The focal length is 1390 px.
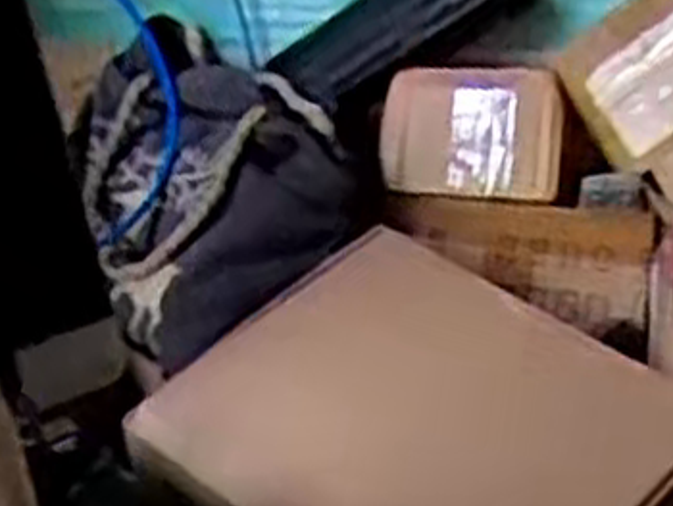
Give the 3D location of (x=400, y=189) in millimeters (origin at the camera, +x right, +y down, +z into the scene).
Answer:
(52, -51, 1119)

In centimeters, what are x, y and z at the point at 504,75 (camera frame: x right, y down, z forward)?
(13.5, -14.1, 111.3)

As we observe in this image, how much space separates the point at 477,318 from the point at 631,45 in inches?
9.95

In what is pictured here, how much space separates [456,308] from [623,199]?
16.3 centimetres

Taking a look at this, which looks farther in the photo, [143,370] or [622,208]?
[143,370]

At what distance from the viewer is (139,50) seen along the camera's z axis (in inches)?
47.79

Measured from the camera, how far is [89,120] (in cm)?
121.0

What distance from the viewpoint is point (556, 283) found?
1.103 m

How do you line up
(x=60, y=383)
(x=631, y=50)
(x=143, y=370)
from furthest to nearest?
(x=143, y=370) → (x=631, y=50) → (x=60, y=383)

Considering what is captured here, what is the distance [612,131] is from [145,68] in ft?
1.307

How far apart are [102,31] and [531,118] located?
421mm

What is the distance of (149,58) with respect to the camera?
120.7cm

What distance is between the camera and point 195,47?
1.192 meters

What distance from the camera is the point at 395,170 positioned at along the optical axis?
111.7cm

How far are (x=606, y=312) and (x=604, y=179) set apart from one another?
0.113 metres

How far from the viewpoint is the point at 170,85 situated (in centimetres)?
119.7

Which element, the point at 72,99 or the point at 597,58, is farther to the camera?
the point at 72,99

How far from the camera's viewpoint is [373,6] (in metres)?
1.195

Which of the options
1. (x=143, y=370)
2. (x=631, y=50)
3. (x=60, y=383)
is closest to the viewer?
(x=60, y=383)

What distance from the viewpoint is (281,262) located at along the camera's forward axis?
1.130m

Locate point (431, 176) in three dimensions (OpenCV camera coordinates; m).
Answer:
(0.076, -0.061, 1.113)

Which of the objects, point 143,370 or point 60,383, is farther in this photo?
point 143,370

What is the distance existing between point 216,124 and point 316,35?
0.450 feet
